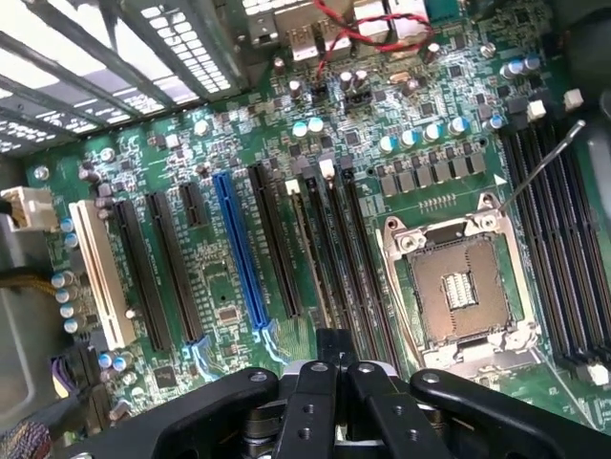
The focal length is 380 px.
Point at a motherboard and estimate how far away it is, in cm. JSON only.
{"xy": [329, 198], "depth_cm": 21.3}
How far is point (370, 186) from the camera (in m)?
0.218
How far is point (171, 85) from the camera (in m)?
0.188
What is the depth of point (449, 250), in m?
0.215
